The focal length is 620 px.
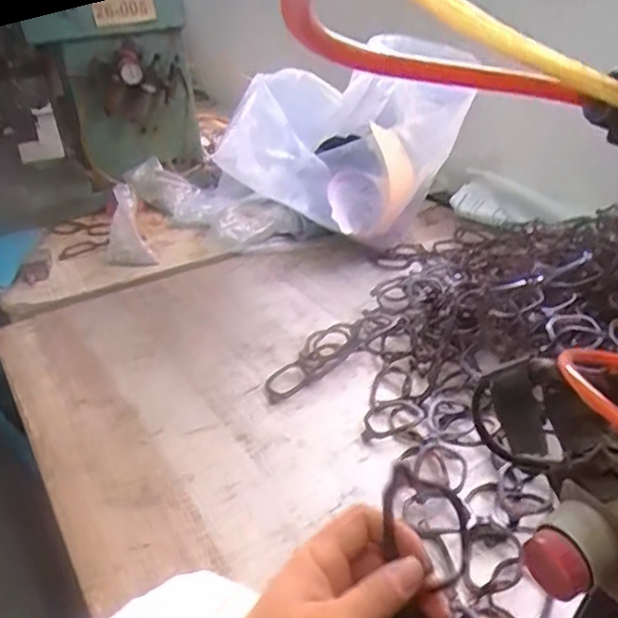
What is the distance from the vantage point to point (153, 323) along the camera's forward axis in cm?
80.8

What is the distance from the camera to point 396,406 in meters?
0.666

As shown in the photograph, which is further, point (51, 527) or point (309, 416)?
point (51, 527)

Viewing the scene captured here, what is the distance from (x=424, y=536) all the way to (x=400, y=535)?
192mm

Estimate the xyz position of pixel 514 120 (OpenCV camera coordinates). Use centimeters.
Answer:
(33.1, -30.4, 100.5)

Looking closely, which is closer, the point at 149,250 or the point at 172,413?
the point at 172,413

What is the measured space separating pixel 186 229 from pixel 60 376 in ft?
1.220

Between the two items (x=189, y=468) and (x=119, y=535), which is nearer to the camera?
(x=119, y=535)

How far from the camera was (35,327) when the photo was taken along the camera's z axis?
2.581 ft

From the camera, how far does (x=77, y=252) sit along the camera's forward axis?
0.964 meters

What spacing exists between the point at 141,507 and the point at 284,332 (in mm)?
292

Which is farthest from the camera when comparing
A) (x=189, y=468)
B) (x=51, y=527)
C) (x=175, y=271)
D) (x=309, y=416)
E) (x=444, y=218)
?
(x=51, y=527)

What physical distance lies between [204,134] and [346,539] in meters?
0.899

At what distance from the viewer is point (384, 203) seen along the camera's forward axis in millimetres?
870

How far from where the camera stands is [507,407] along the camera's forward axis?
22.0cm

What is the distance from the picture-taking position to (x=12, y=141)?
97.7 cm

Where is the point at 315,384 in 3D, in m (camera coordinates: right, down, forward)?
(0.007, 0.087, 0.713)

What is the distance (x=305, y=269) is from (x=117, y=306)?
0.271 m

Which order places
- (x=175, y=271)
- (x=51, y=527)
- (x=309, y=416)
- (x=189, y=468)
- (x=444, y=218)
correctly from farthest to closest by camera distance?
(x=51, y=527) → (x=444, y=218) → (x=175, y=271) → (x=309, y=416) → (x=189, y=468)

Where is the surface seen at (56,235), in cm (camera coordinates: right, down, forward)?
(-39.0, -11.4, 96.4)

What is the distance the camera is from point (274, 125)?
35.64 inches

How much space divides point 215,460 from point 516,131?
731mm

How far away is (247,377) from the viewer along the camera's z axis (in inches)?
28.22
